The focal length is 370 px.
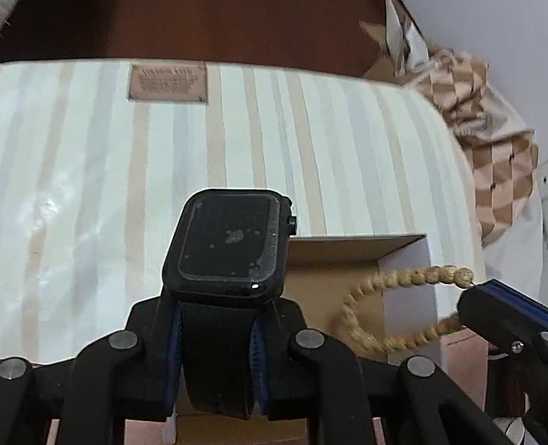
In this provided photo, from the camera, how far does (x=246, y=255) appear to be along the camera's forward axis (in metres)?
0.097

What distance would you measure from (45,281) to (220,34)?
0.918 m

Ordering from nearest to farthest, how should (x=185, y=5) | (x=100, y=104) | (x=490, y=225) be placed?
1. (x=100, y=104)
2. (x=490, y=225)
3. (x=185, y=5)

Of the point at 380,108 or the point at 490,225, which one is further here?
the point at 490,225

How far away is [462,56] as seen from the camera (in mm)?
720

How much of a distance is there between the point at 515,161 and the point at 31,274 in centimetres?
85.5

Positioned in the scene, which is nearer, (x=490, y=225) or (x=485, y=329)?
(x=485, y=329)

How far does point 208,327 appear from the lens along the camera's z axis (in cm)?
9.5

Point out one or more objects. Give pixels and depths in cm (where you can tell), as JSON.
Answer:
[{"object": "bead bracelet", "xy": [400, 306]}, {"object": "black watch", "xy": [227, 246], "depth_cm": 9.9}]

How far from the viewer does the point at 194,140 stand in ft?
0.992

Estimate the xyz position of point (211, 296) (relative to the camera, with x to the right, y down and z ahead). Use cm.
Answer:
(-1.5, 1.9, 9.1)

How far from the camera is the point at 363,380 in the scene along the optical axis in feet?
0.234

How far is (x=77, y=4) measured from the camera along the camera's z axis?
848 mm

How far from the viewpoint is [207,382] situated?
108mm

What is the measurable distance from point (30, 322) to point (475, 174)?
2.687ft

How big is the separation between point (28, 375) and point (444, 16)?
125.3 centimetres

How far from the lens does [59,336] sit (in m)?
0.225

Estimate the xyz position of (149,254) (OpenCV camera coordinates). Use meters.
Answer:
(-0.093, 0.025, 0.263)
